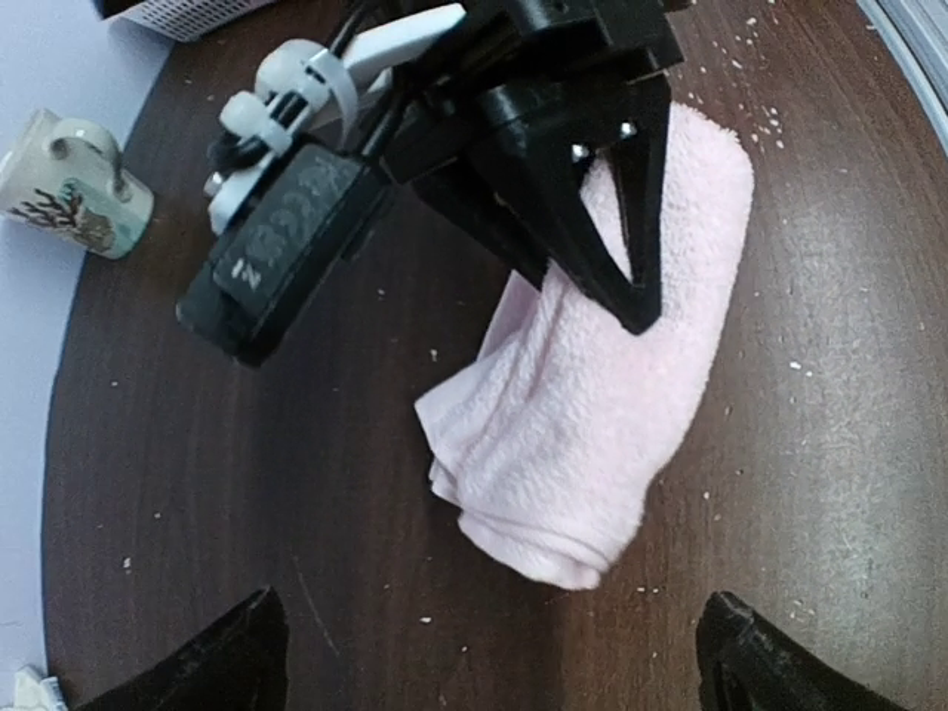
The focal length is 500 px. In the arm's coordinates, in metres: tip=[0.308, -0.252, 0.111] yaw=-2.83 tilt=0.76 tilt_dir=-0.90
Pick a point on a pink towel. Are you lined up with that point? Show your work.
Pink towel: pixel (551, 436)
Where the gripper would land if lowered straight down: (575, 569)
Offset right in the image ≈ 0.005 m (measured parallel to the ground, though from here the point appears left of the landing spot)
Offset up in the image ≈ 0.047 m
Image right, in the arm's axes = (cos(yaw), sin(yaw)) = (cos(-2.83), sin(-2.83)) = (-0.952, -0.307)
Image up, in the arm's axes = (-sin(yaw), cos(yaw)) = (0.307, -0.952)
Move = offset right × image right + offset up × image up = 0.005 × (-0.952, -0.307) + 0.047 × (0.307, -0.952) = (0.010, -0.046) m
Goal = tip + move = (0.308, -0.252) + (0.010, -0.046) = (0.318, -0.298) m
Length of the move = √(0.010² + (-0.046)²) = 0.047 m
Lined up (within 0.02 m)? 0.047 ≥ 0.02, so no
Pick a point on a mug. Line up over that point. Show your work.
Mug: pixel (67, 185)
Where the gripper would land if lowered straight down: (575, 569)
Offset right in the image ≈ -0.345 m
Offset up in the image ≈ 0.235 m
Image right, in the arm's axes = (cos(yaw), sin(yaw)) = (cos(-2.83), sin(-2.83)) = (-0.952, -0.307)
Image up, in the arm's axes = (-sin(yaw), cos(yaw)) = (0.307, -0.952)
Move = offset right × image right + offset up × image up = -0.345 × (-0.952, -0.307) + 0.235 × (0.307, -0.952) = (0.401, -0.118) m
Goal = tip + move = (0.308, -0.252) + (0.401, -0.118) = (0.709, -0.370) m
Length of the move = √(0.401² + (-0.118)²) = 0.418 m
Lined up already (within 0.02 m)? 0.418 ≥ 0.02, so no
